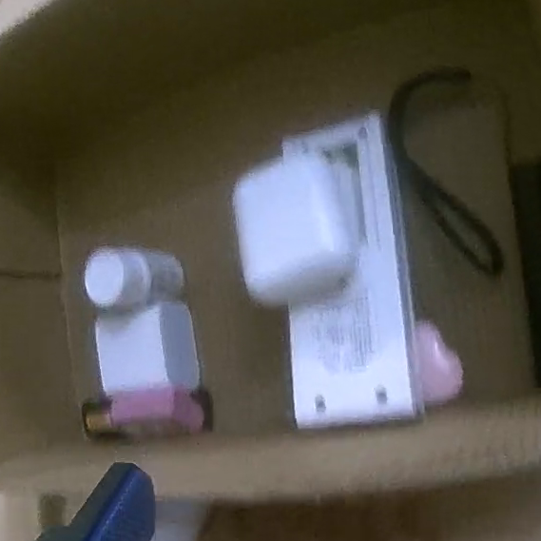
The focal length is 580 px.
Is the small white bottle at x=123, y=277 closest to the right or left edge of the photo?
left
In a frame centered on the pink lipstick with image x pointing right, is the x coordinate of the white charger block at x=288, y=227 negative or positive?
positive
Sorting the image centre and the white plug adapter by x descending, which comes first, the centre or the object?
the centre
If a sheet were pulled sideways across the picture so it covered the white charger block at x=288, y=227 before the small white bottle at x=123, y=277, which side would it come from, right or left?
right
